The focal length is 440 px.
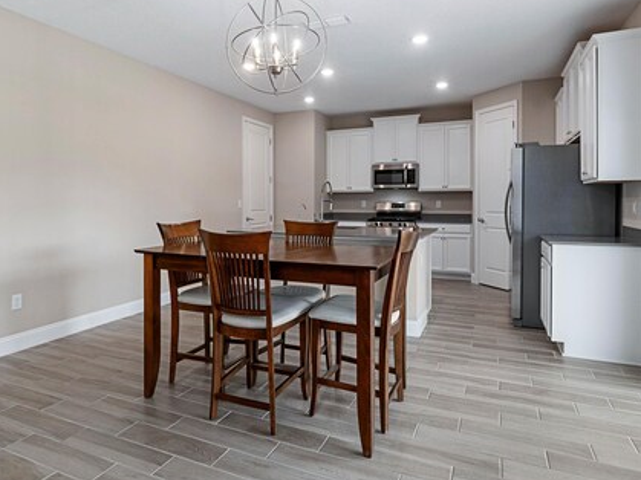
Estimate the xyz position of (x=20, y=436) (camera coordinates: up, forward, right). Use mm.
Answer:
(-973, 2208, -1500)

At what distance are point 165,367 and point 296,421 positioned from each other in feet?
3.95

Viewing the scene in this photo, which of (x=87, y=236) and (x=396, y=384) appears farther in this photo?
(x=87, y=236)

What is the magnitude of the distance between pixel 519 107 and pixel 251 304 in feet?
15.1

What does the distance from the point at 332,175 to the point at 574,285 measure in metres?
4.52

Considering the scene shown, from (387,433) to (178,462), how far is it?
1010 mm

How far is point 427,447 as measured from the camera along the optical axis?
2.18m

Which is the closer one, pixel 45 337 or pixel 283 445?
pixel 283 445

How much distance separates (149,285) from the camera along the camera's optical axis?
2.61 metres

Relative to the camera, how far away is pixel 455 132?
6540 millimetres

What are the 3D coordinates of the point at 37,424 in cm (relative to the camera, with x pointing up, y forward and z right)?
(-96, 232, -149)

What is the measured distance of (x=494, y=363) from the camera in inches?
129

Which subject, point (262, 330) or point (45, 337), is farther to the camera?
point (45, 337)

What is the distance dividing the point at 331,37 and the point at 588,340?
3.19m

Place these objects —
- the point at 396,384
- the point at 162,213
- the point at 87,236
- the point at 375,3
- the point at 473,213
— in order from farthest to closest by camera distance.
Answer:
1. the point at 473,213
2. the point at 162,213
3. the point at 87,236
4. the point at 375,3
5. the point at 396,384

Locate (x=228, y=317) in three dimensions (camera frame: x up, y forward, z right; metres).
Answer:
(-0.40, 2.35, -0.49)

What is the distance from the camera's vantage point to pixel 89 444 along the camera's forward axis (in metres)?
2.15

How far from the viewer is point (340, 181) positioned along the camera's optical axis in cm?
726

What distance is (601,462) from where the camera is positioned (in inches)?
82.1

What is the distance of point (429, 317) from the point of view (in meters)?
4.46

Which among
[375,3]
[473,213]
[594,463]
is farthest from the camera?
[473,213]

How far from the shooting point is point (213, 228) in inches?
220

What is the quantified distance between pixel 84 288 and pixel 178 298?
5.90 feet
